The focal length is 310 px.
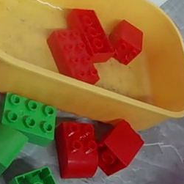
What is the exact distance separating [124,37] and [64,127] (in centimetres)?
14.2

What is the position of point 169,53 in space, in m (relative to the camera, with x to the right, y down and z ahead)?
(0.094, -0.047, 0.370)

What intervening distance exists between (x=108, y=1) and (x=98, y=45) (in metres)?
0.06

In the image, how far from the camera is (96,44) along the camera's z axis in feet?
1.13

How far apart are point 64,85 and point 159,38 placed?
19.3 cm

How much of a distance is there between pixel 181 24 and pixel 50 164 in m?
0.38

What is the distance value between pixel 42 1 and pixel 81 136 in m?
0.18

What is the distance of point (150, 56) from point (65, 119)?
156mm

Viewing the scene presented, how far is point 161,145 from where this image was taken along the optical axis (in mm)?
354

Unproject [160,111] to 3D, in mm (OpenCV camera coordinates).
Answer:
(63, 18, 279)

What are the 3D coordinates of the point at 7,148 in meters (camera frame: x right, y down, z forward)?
(-0.063, 0.042, 0.221)

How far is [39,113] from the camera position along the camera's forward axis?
10.43 inches

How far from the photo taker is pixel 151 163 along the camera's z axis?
331 millimetres

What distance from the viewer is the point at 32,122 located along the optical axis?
0.839 ft

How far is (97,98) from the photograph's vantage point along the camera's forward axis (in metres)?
0.26

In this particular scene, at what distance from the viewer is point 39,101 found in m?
0.28

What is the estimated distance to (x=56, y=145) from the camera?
0.28 m

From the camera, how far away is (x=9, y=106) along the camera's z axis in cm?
25.2
